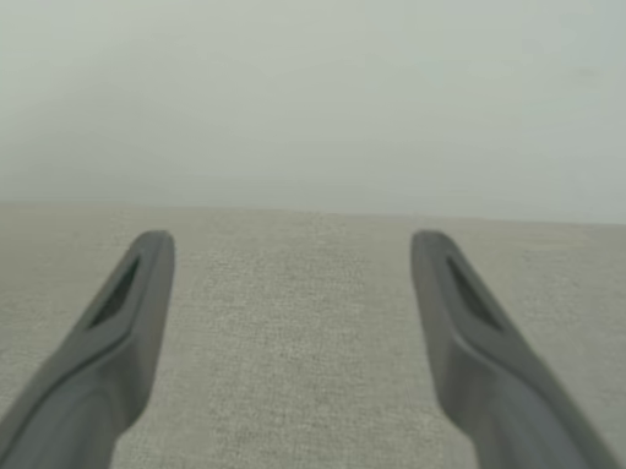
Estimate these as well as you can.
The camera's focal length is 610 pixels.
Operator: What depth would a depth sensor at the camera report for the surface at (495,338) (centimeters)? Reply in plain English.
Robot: Estimated at 8.2 cm.
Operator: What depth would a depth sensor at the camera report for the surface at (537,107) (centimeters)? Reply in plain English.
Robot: Estimated at 58.2 cm.
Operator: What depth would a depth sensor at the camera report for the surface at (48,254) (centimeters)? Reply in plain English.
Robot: Estimated at 41.5 cm.
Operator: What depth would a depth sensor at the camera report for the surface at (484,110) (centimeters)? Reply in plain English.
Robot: Estimated at 59.0 cm.
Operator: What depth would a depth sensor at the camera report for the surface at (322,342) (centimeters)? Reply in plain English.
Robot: Estimated at 33.1 cm.
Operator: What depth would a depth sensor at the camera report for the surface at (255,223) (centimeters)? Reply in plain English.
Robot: Estimated at 46.7 cm.
